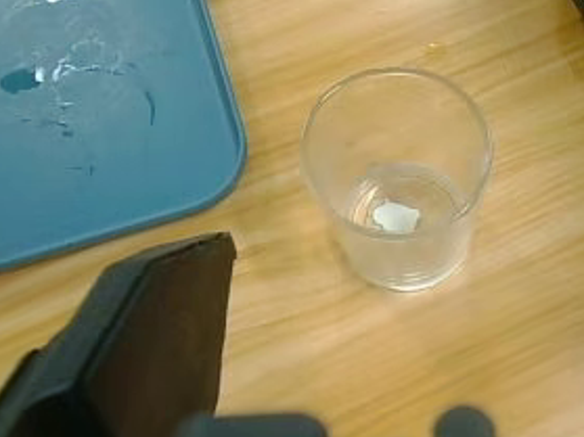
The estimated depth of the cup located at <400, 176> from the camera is 31.3cm.
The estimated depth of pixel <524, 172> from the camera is 30.6cm.
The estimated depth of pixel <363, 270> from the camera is 28.9cm.
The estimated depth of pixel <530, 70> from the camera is 32.7cm.
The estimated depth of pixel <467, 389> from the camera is 27.1cm.
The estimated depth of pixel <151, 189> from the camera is 33.9cm.
